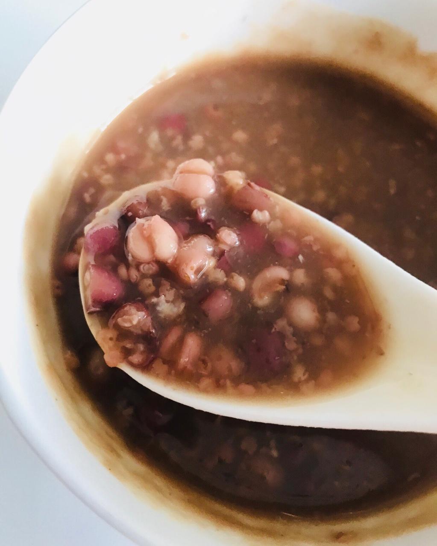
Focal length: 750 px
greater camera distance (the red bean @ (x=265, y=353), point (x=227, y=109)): Point (x=227, y=109)
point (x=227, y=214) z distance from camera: 17.6 cm
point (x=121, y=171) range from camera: 19.3 cm
